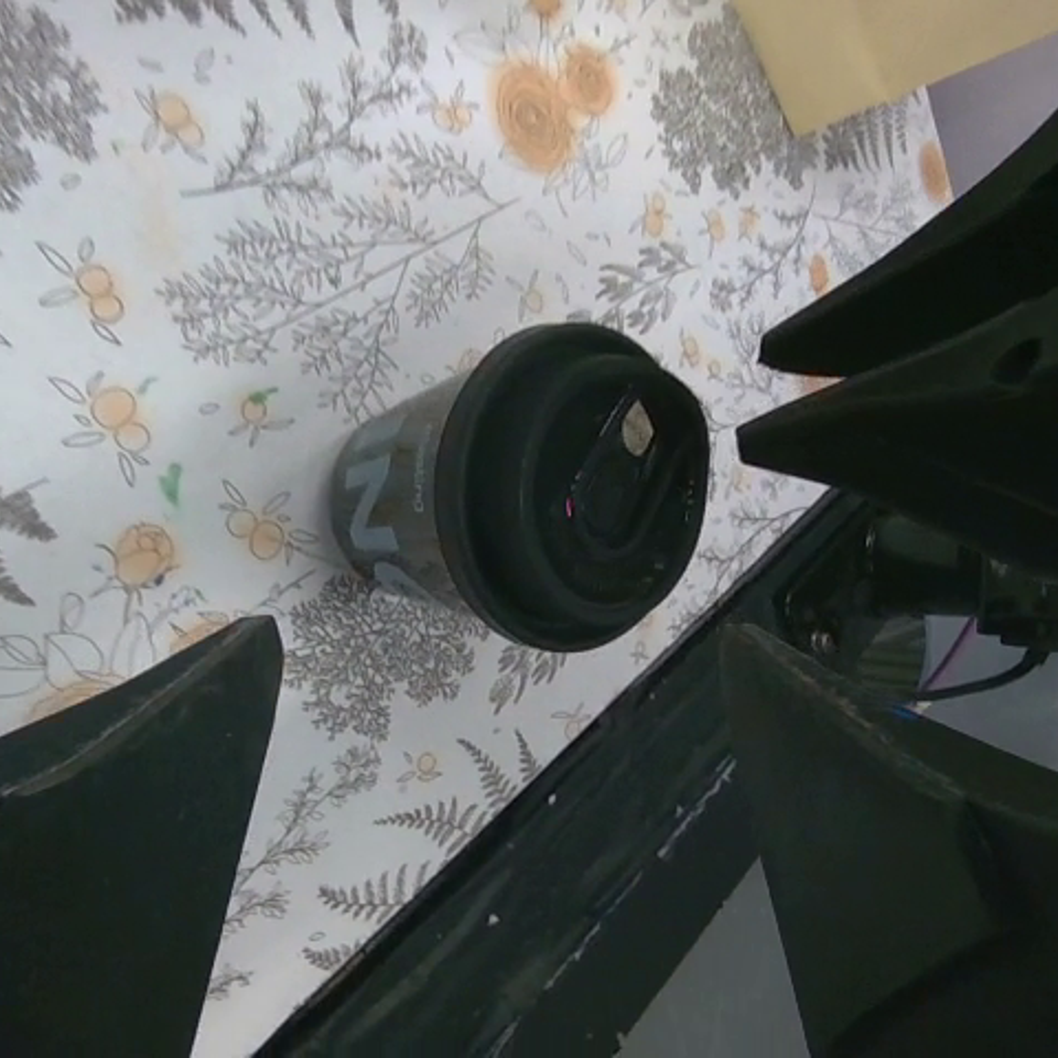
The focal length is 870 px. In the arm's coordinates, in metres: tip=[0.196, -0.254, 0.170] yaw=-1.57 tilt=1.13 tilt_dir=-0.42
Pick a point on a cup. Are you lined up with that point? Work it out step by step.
Cup: at (530, 494)
Going straight down, the gripper lands at: (180, 628)
Error right in the image ≈ 0.039 m
Error up in the image ≈ 0.033 m
Image right, in the arm's axes = (cos(yaw), sin(yaw)) = (cos(-1.57), sin(-1.57)) = (0.001, -1.000)
Image up, in the arm's axes = (-sin(yaw), cos(yaw)) = (1.000, 0.001)
Move = error right × image right + error up × image up = 0.039 × (0.001, -1.000) + 0.033 × (1.000, 0.001) = (0.033, -0.039) m
Goal = tip + move = (0.196, -0.254) + (0.033, -0.039) = (0.229, -0.293) m
Length of the move = √(0.033² + (-0.039)²) = 0.051 m
Lined up (within 0.02 m)? 0.051 ≥ 0.02, so no
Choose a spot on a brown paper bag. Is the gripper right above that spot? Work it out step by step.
Brown paper bag: at (838, 56)
Going straight down, the gripper lands at: (180, 628)
Error right in the image ≈ 0.296 m
Error up in the image ≈ 0.289 m
Image right, in the arm's axes = (cos(yaw), sin(yaw)) = (cos(-1.57), sin(-1.57)) = (0.001, -1.000)
Image up, in the arm's axes = (-sin(yaw), cos(yaw)) = (1.000, 0.001)
Move = error right × image right + error up × image up = 0.296 × (0.001, -1.000) + 0.289 × (1.000, 0.001) = (0.289, -0.296) m
Goal = tip + move = (0.196, -0.254) + (0.289, -0.296) = (0.485, -0.550) m
Length of the move = √(0.289² + (-0.296)²) = 0.414 m
Lined up (within 0.02 m)? 0.414 ≥ 0.02, so no
